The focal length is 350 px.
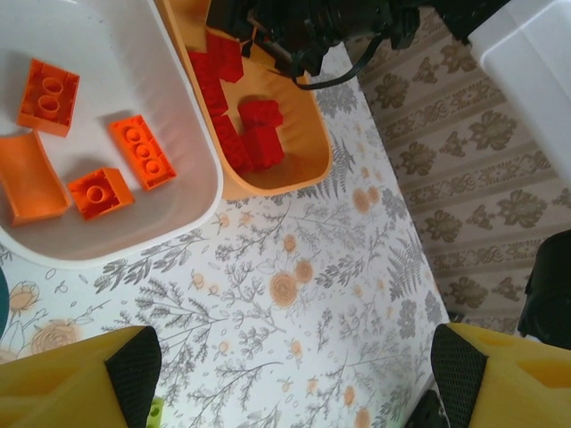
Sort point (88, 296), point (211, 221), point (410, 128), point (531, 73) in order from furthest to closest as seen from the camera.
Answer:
1. point (410, 128)
2. point (211, 221)
3. point (88, 296)
4. point (531, 73)

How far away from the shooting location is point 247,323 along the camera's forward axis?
35.3 cm

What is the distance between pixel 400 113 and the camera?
0.67 meters

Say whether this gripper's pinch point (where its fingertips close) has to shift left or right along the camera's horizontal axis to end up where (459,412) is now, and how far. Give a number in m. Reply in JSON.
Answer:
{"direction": "right", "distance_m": 0.038}

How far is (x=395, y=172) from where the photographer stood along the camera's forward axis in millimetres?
711

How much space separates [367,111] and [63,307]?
0.54 metres

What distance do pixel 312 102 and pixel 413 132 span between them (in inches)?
12.98

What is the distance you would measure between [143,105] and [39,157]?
107 mm

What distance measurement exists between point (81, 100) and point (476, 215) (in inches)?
24.55

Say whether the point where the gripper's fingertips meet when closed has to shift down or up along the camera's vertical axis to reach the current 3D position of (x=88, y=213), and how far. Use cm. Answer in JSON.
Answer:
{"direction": "up", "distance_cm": 3.5}

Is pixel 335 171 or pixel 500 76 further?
pixel 335 171

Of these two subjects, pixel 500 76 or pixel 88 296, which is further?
pixel 88 296

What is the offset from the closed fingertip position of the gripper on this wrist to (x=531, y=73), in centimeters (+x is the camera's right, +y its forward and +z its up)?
(15.1, 12.3, 12.3)

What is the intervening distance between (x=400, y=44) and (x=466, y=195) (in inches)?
17.34

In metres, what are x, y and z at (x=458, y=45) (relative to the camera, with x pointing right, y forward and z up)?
(0.282, 0.573, 0.281)

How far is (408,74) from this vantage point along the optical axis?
64.0cm

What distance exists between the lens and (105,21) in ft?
1.02

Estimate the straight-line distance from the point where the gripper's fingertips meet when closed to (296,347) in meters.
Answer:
0.32

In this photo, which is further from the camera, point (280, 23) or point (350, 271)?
point (350, 271)

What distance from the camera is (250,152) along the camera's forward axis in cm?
38.7

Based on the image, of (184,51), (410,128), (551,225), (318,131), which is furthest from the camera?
(410,128)

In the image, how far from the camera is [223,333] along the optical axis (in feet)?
1.09

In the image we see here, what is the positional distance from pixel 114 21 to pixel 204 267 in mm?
238

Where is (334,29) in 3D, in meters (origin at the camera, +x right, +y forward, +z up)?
(0.038, 0.286, 0.153)

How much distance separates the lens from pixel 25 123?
249 mm

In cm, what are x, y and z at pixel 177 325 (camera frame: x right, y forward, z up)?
(-9.8, 30.6, -9.8)

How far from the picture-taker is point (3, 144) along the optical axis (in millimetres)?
237
